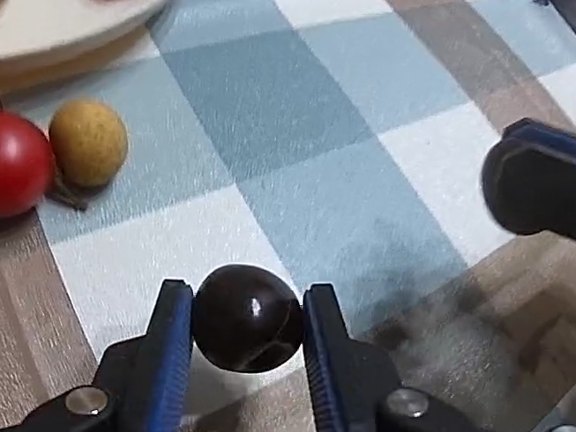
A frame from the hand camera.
Which horizontal direction in the frame leads the tan round fruit near [87, 142] to the dark plum?
Answer:
Right
If the dark plum is your reference, is the tan round fruit near [87, 142] up or down in this image?
Answer:
Up
If the fingers spread to 1.5 inches, is the tan round fruit near [87, 142] too wide for them? (yes/no)
Answer:
No
